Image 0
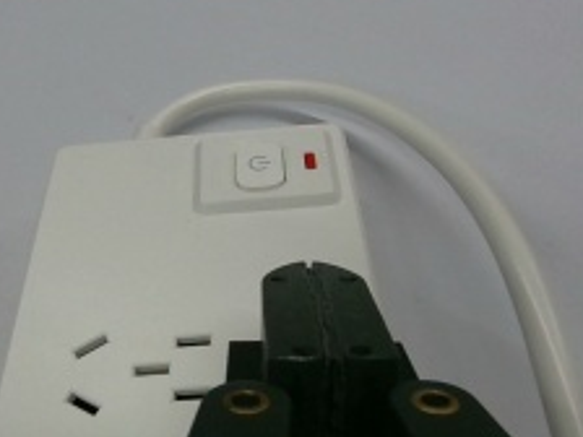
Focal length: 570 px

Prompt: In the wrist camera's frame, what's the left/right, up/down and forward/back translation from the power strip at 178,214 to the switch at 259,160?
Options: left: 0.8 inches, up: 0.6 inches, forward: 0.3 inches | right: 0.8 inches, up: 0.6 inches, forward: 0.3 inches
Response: right: 0.8 inches, up: 0.6 inches, forward: 0.3 inches

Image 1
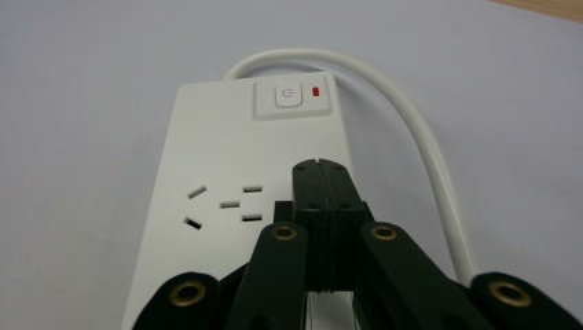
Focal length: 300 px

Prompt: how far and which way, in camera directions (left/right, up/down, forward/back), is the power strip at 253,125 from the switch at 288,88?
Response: Left: 0.6 inches, down: 0.8 inches, back: 0.4 inches.

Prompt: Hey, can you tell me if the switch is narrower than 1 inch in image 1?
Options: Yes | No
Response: Yes

